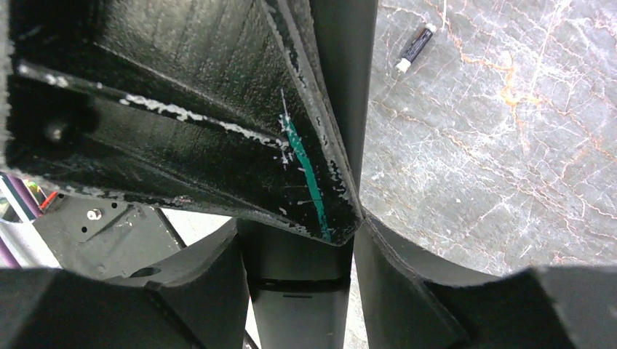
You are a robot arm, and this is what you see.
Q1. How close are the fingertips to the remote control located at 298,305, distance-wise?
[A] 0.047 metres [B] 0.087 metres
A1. A

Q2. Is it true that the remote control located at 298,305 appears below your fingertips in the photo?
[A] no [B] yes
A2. B

